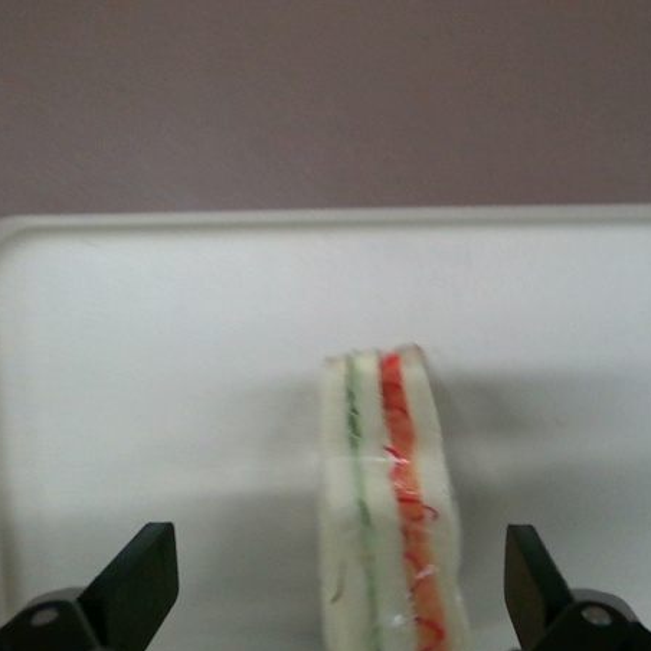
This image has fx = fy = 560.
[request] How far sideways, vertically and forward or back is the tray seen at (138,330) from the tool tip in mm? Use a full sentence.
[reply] Along the gripper's own axes, the tray is offset from the fingertips by 105 mm left, 45 mm up and 112 mm forward.
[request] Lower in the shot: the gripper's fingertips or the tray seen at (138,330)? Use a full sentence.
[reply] In the shot, the gripper's fingertips appear lower than the tray seen at (138,330).
